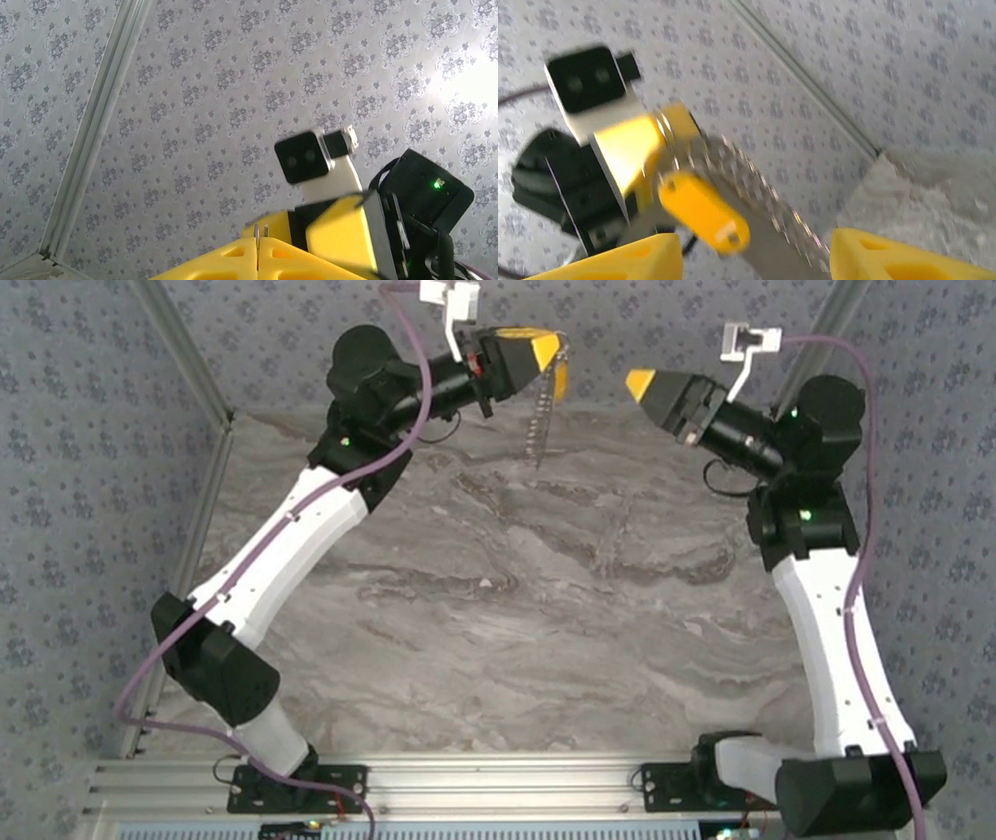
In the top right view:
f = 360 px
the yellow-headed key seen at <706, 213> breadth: 0.021 meters
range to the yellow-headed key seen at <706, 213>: 0.165 meters
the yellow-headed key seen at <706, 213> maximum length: 0.050 meters
